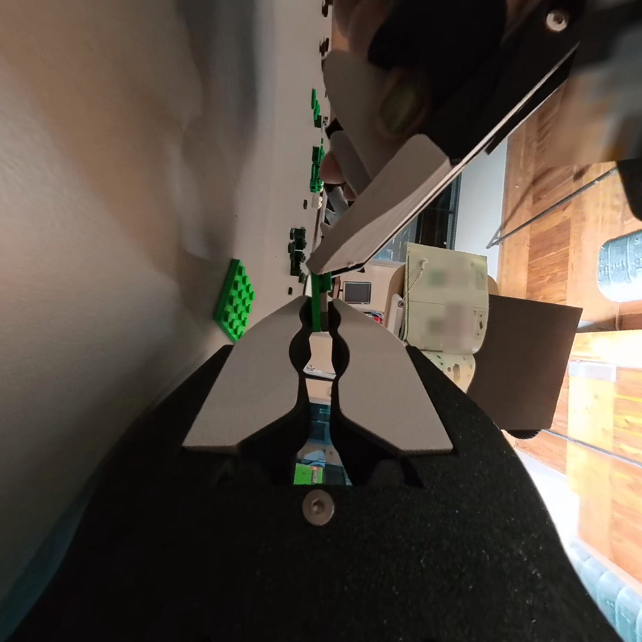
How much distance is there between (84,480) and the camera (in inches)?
2.32

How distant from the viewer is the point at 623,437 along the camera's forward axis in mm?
2423

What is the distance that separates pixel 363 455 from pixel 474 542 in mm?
29

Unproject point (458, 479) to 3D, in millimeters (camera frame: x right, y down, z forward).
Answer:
(29, 34, 57)

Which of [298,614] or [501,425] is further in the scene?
[501,425]

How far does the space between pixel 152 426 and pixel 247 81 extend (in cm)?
13.7

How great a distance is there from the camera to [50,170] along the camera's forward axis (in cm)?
4.4

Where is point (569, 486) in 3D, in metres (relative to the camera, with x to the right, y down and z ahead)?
(2.336, 1.555, 2.528)

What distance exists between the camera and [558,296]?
3.305 meters

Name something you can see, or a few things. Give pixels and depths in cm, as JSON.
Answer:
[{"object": "bright green studded plate", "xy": [236, 302], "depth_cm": 12.9}, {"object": "assembly", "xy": [317, 295], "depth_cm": 11.0}]

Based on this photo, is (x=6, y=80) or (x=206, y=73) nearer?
(x=6, y=80)

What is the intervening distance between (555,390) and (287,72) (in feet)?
2.533

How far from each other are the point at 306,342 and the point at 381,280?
409.7cm

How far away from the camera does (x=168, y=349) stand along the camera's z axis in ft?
0.274

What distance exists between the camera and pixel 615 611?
176.0 centimetres

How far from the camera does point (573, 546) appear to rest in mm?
2145

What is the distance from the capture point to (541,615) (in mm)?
38

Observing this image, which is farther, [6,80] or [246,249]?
[246,249]
